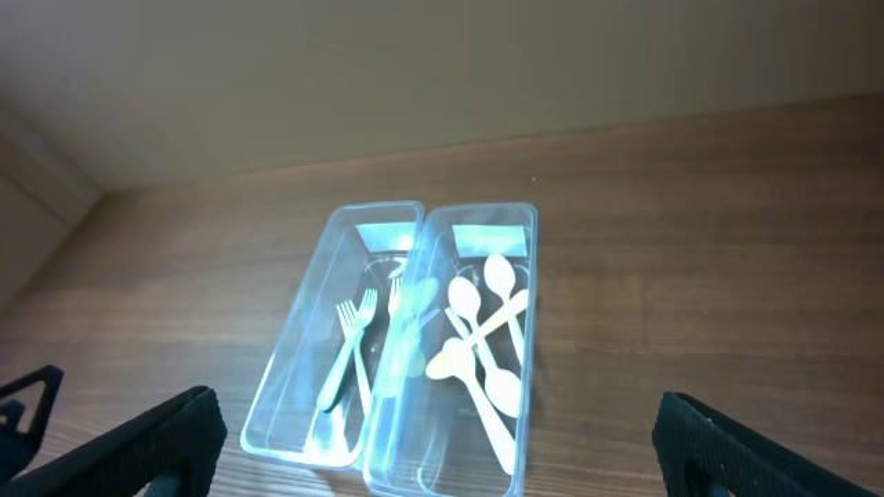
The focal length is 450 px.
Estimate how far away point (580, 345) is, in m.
0.492
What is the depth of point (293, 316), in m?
0.508
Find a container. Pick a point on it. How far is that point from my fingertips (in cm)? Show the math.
Where the fingertips would meet: at (436, 411), depth ≈ 9.5 cm
Container: at (311, 436), depth ≈ 51.0 cm
Ahead = object depth - fingertip depth = 51.0 - 9.5 = 41.5 cm
Right of the fingertips ≈ -14.4 cm
Down from the fingertips ≈ 18.2 cm
Distance = √(ahead² + right² + down²) = √(41.5² + (-14.4)² + 18.2²) = 47.5 cm
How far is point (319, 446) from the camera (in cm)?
50.0
